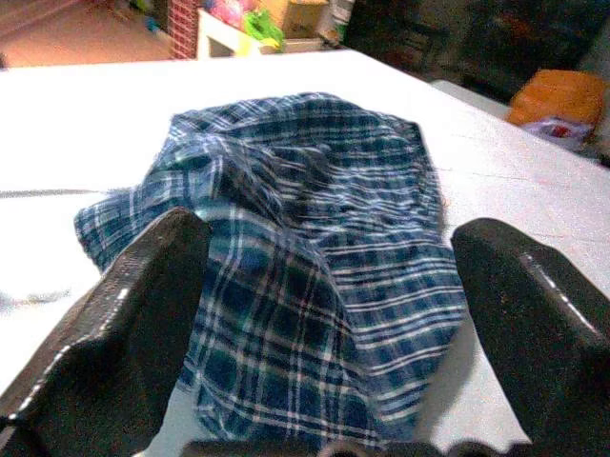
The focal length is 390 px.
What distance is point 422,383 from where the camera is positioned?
0.22m

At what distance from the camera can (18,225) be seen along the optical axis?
0.870 ft

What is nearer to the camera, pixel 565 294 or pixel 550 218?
pixel 565 294

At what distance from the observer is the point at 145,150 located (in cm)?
36.9

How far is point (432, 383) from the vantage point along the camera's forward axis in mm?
250

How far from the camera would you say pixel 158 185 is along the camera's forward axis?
0.21 metres

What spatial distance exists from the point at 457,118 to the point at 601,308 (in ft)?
2.23

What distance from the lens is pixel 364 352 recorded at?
23.1 cm

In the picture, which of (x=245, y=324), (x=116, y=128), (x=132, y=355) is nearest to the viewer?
(x=132, y=355)

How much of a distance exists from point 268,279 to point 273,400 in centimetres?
4.8

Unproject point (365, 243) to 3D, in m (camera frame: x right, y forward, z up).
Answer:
(0.043, 0.277, -0.013)

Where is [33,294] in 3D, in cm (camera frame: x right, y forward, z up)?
(-16.3, 23.0, -4.2)

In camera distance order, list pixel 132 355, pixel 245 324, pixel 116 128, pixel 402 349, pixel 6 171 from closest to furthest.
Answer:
pixel 132 355
pixel 245 324
pixel 402 349
pixel 6 171
pixel 116 128

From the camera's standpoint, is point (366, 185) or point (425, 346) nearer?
point (425, 346)

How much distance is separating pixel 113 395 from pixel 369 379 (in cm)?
18.4

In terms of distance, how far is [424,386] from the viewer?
22.0cm

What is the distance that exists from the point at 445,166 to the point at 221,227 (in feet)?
1.36

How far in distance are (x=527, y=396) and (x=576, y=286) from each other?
24 millimetres

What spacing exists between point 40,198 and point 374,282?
25.6cm

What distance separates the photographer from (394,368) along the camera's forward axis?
0.738ft

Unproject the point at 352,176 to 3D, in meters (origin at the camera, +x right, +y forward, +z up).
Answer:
(0.043, 0.349, 0.044)

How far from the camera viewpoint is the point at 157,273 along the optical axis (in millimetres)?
69
